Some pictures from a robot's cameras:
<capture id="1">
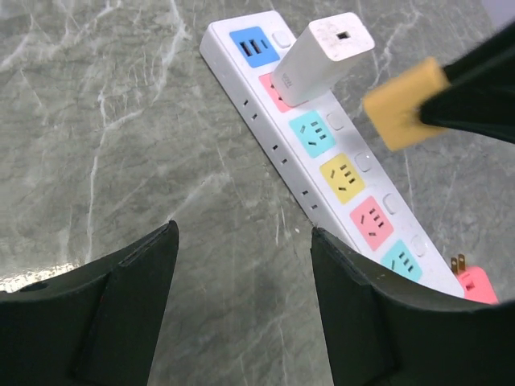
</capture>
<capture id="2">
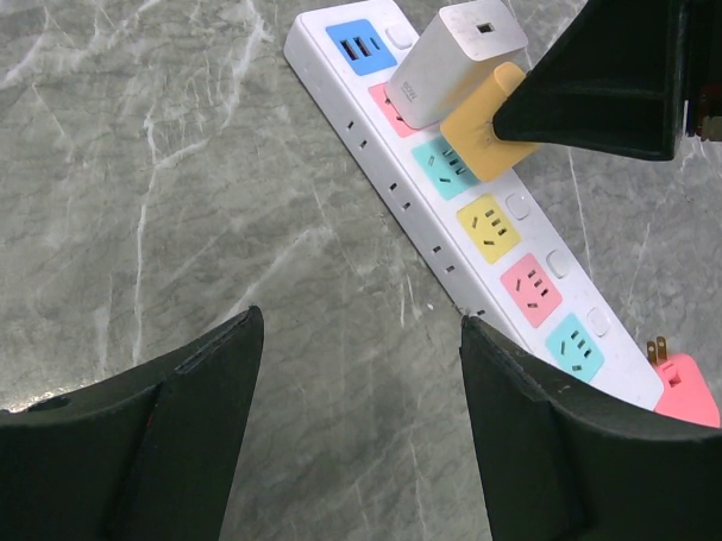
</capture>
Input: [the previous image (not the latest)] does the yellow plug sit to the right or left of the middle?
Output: right
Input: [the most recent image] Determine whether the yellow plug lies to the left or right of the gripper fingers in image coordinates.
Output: right
